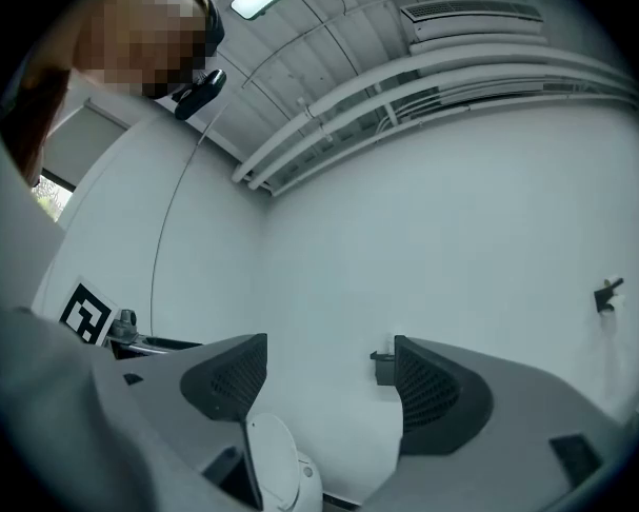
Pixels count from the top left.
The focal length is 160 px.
- From the camera's point of view, is the spot at (259, 298) more than 200 centimeters away? Answer in JSON.
- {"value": false}
- How far into the scene is the spot at (313, 231), counting from the camera? Report lengths in centimeters. Answer in JSON.
- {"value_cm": 107.3}
- Quick one: the spot at (388, 268) or the spot at (190, 270), which is farther out from the camera? Answer in JSON.
- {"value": "spot at (190, 270)"}
- the camera and the spot at (237, 257) less than 200 centimeters apart? Answer in JSON.
- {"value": true}
- Find which of the spot at (225, 200) and the spot at (390, 132) lies farther from the camera. Answer in JSON.
- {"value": "spot at (225, 200)"}
